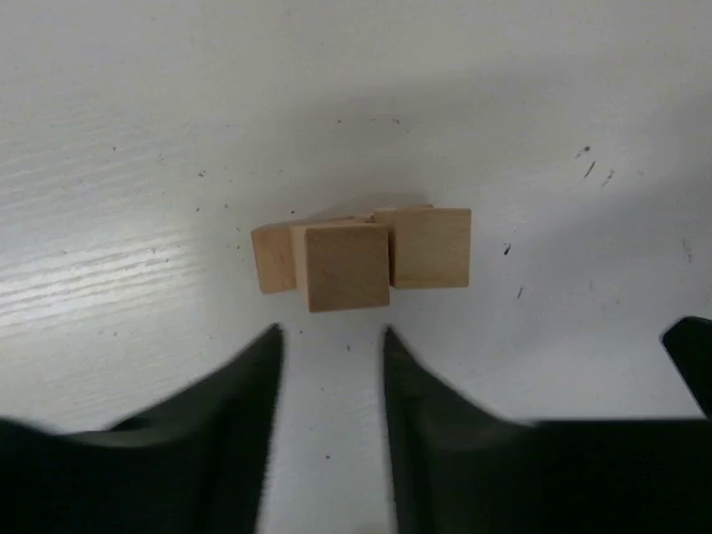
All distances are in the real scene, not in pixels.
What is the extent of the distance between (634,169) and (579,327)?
98mm

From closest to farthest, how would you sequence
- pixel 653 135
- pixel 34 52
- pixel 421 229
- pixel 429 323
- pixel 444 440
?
pixel 444 440
pixel 421 229
pixel 34 52
pixel 429 323
pixel 653 135

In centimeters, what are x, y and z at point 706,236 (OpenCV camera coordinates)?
(21.9, -1.9, 30.5)

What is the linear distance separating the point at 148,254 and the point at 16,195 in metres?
0.059

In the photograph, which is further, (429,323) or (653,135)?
(653,135)

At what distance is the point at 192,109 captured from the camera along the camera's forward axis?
0.731 feet

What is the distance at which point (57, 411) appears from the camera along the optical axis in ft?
0.725

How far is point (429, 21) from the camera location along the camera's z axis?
0.247 meters

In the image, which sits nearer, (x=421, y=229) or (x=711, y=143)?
(x=421, y=229)

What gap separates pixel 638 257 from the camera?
29.3 centimetres

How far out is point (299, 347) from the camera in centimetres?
24.7

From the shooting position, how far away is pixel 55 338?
0.218 metres

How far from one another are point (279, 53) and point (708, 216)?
0.900 feet

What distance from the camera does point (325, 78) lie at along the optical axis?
0.776 ft

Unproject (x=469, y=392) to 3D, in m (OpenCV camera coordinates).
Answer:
(0.064, 0.071, 0.274)

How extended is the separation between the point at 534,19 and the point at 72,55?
0.744 ft

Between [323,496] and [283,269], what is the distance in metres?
0.128

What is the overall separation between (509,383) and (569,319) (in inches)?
2.07

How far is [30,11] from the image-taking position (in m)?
0.203

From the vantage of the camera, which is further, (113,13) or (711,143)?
(711,143)

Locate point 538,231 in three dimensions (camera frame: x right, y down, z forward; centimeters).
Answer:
(10.2, -2.0, 27.4)

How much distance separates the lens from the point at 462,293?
26.7 centimetres

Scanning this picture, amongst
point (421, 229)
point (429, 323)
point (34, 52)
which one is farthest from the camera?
point (429, 323)
